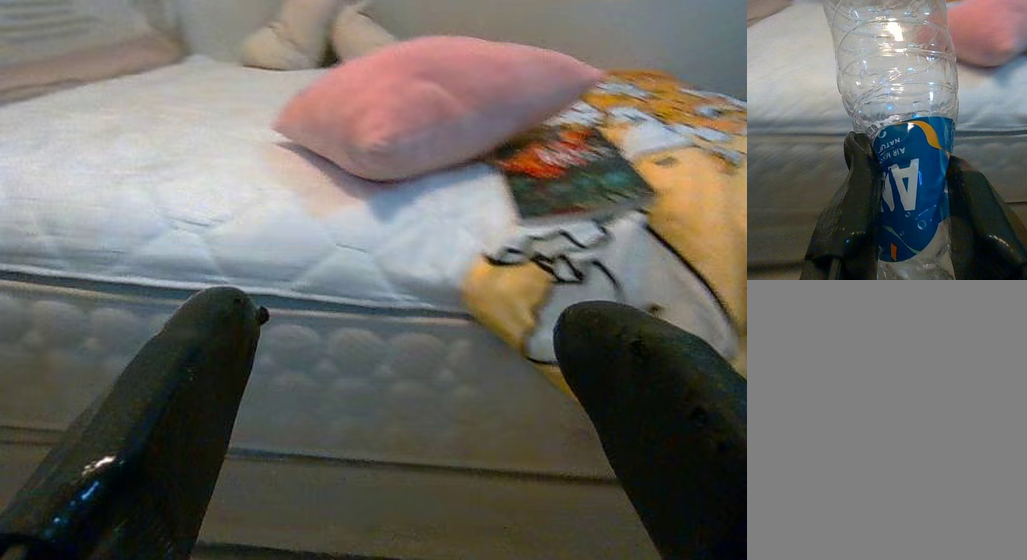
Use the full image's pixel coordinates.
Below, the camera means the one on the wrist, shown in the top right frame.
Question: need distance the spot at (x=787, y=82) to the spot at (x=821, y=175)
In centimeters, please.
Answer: Somewhere around 19.6 cm.

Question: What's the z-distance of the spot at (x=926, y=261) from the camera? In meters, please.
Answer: Roughly 0.074 m from the viewpoint.

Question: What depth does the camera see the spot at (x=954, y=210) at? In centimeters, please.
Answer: 7.1 cm or so.

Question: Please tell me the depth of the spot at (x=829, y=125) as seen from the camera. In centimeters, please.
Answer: About 44.6 cm from the camera.

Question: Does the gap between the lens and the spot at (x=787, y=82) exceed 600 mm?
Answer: no

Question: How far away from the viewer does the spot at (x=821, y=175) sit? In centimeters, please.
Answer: Estimated at 48.9 cm.

